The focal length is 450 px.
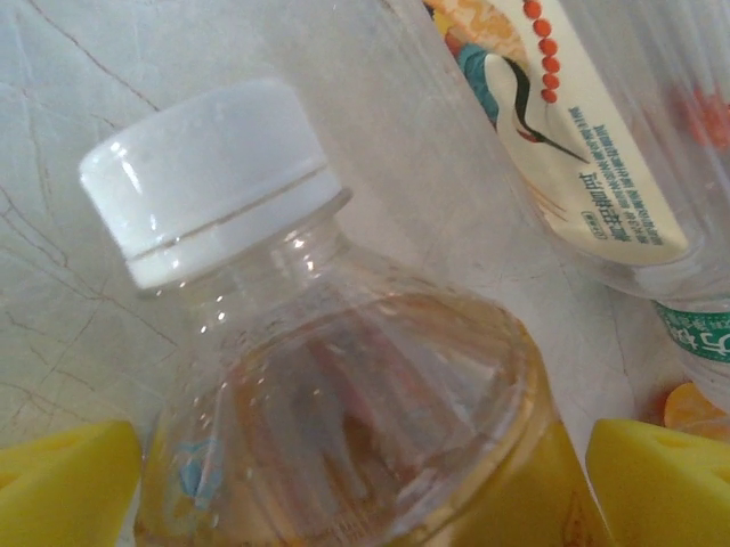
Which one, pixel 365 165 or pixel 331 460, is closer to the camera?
pixel 331 460

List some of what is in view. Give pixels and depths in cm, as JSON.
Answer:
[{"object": "cream-labelled bottle", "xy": [570, 148], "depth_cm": 8.3}, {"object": "white-capped bottle", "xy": [216, 172], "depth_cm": 8.9}]

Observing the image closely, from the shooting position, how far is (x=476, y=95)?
0.09 meters

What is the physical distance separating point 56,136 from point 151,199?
0.061 ft

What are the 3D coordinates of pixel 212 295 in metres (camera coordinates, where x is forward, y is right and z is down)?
(0.092, -0.030, 0.004)

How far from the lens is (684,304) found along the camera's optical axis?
0.341ft

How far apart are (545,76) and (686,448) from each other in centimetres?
6.7

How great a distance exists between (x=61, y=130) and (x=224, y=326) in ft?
0.15

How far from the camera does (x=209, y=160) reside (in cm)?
8.8

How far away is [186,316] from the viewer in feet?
0.30

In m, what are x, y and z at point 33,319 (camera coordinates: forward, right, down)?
(0.082, -0.060, 0.008)

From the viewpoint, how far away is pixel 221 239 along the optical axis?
0.09 meters

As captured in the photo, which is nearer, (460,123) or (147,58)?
(147,58)

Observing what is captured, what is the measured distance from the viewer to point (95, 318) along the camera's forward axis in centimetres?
8.6

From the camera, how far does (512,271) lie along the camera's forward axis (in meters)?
0.12

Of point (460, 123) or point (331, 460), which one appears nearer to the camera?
point (331, 460)

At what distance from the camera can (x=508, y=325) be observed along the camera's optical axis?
12.0 cm
